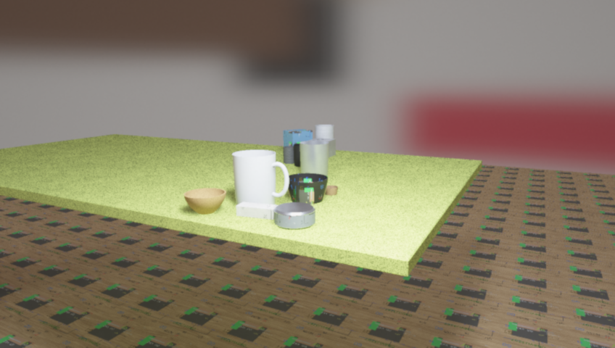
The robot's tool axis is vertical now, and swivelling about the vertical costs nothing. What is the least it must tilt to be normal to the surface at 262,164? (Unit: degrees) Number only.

89

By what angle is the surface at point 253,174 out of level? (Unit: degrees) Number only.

89

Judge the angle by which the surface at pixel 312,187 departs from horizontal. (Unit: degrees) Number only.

80

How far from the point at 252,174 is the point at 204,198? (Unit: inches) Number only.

4.6

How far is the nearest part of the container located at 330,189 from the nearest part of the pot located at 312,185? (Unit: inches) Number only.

0.8

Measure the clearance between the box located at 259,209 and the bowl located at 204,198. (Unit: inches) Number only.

1.5

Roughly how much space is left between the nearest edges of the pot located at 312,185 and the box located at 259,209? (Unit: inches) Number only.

3.6

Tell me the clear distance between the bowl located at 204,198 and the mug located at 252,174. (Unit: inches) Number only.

1.0

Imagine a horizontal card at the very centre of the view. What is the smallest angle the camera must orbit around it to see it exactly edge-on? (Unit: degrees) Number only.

12

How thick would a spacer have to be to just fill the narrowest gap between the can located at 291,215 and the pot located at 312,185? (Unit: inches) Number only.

3.6

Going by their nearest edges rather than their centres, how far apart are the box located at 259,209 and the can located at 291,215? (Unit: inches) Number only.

0.4

